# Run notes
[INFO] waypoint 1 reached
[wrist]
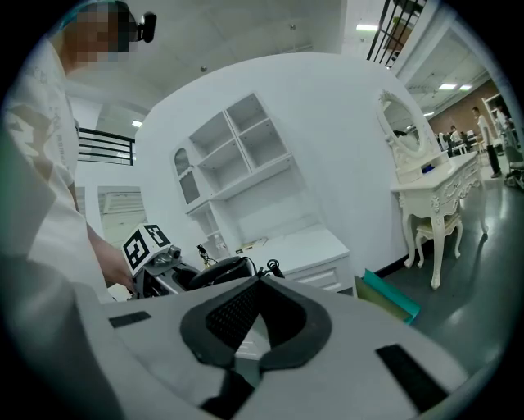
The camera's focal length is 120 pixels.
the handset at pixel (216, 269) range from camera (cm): 19
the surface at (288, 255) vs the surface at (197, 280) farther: surface at (288, 255)
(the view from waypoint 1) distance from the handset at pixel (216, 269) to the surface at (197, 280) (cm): 4
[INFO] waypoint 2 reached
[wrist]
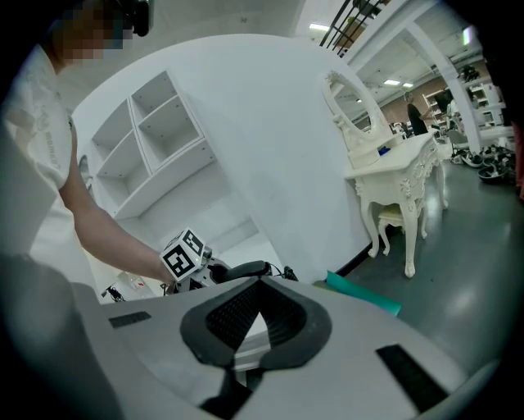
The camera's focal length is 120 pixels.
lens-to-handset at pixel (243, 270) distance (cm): 26
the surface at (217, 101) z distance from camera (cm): 58
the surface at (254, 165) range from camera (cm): 67
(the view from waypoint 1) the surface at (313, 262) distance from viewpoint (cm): 39
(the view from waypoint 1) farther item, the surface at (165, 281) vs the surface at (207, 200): surface at (207, 200)
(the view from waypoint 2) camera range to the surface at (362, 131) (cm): 67
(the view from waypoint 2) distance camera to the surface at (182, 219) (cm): 65
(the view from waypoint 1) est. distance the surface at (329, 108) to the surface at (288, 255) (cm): 114
